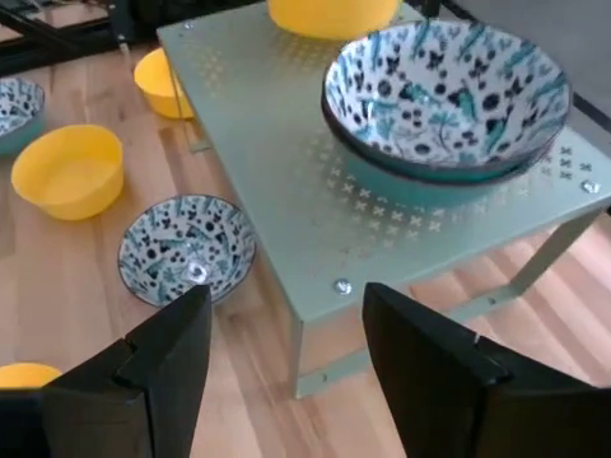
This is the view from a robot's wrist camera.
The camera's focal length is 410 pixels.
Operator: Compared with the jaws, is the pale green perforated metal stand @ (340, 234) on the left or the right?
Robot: right
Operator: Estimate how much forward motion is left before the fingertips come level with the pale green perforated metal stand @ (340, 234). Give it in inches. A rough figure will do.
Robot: 5
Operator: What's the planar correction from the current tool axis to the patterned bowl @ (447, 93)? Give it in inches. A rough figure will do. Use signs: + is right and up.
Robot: 4, 2
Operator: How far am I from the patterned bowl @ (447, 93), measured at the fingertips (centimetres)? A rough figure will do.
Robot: 21
